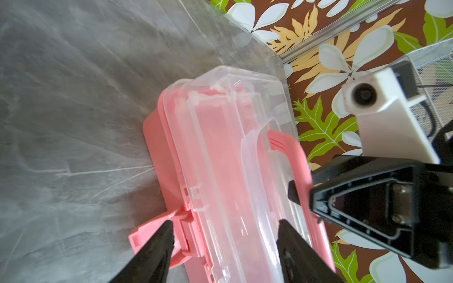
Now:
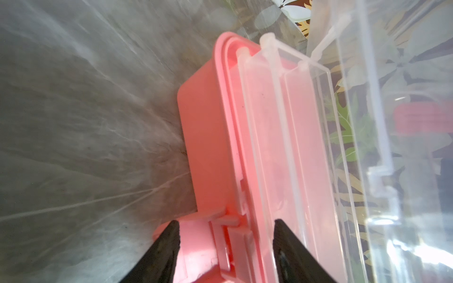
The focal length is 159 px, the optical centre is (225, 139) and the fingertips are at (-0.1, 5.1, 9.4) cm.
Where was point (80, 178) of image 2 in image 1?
[113, 155]
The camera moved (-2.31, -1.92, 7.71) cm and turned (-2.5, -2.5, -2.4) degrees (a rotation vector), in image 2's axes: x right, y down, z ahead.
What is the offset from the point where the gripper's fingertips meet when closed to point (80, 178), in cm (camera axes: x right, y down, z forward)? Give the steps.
Same point in image 1: (113, 155)
Lens distortion: small
Corrected for the turn = (113, 155) rotated by (2.5, 2.5, 2.4) degrees = (123, 143)
Disparity in x = 123 - 80 = 43 px
Pixels from centre = 123 - 225 = -102 px
Depth = (focal length * move right - pixels from centre * move ahead) / disparity = (159 * (-2.31) - (-102) * 7.71) / 43 = (-367.29 - (-786.42)) / 43 = 419.13 / 43 = 9.7 cm
Right of the camera: about -8.9 cm
Down from the camera: about 2.2 cm
Offset = (right, down, depth) - fingertips = (-8.9, 2.2, 9.7) - (-0.1, 5.1, 9.4) = (-8.8, -2.9, 0.3) cm
Between the fingers? no
